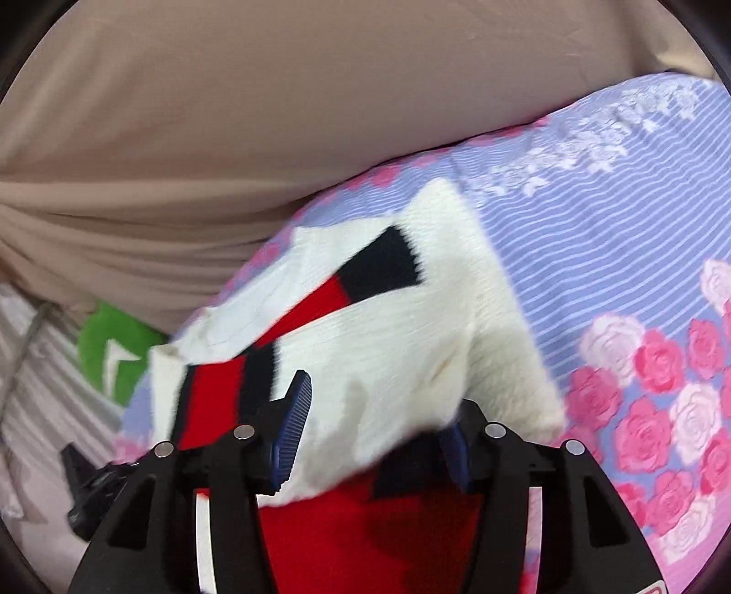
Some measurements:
The surface at (203, 326) sits 32 centimeters from the camera.
The Euclidean distance from the surface at (550, 119) to the surface at (130, 289) measures 76 centimeters.
The camera's distance to the surface at (130, 289) comes out to 46 centimeters.
